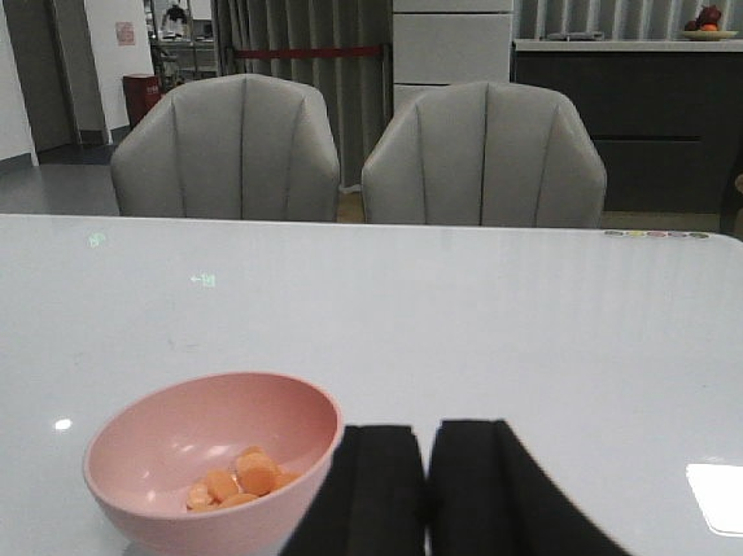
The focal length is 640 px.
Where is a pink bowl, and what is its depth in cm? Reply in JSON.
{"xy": [188, 428], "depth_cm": 39.8}
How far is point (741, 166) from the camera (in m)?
2.022
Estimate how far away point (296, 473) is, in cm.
38.4
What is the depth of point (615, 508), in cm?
38.2
